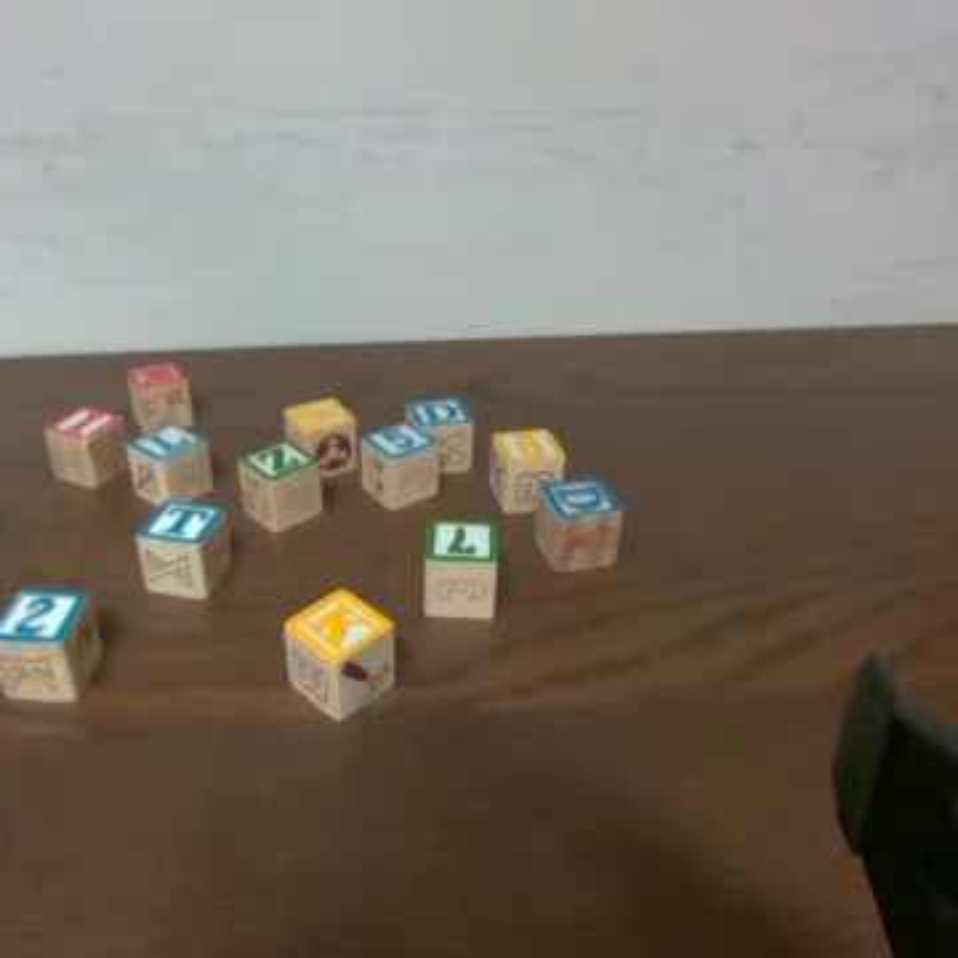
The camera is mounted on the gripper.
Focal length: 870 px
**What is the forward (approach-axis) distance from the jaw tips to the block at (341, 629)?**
About 19.0 cm along the axis.

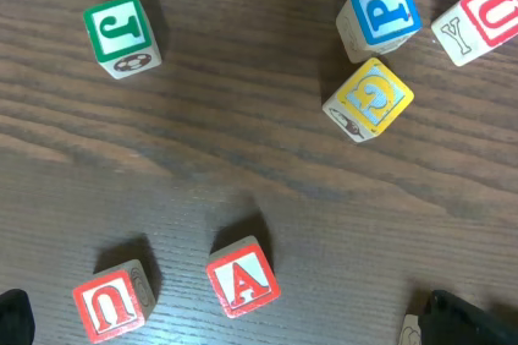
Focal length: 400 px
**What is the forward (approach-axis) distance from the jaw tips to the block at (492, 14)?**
About 14.6 cm along the axis.

